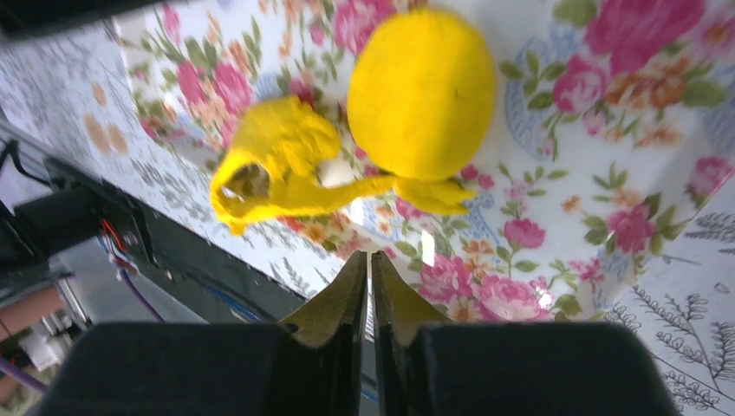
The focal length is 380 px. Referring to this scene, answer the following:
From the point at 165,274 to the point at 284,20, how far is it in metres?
0.328

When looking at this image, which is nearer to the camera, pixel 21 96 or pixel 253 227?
pixel 253 227

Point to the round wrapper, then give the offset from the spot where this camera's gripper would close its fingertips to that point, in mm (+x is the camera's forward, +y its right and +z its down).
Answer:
(422, 91), offset (-11, 20, -63)

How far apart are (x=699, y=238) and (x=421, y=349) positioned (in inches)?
5.17

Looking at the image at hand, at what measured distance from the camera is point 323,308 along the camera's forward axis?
0.087m

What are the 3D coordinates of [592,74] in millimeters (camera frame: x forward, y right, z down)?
(115, 68, -43)

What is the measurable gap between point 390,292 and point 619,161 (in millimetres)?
88

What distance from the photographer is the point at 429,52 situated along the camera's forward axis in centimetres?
13.1

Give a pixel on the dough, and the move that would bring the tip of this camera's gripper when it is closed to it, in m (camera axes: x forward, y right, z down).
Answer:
(286,165), offset (0.017, -0.037, -0.039)

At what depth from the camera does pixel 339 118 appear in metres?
0.177

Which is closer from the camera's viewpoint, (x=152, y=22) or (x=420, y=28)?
(x=420, y=28)

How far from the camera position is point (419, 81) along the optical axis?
137 millimetres

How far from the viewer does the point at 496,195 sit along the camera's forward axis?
0.150m

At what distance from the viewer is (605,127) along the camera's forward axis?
0.119 metres

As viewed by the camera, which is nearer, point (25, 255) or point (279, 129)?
point (279, 129)

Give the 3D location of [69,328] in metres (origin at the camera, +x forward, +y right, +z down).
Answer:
(1.083, -0.881, 0.338)

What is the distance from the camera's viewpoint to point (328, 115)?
0.591 feet

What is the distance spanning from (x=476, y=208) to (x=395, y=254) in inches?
2.17

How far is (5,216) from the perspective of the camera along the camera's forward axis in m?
0.356
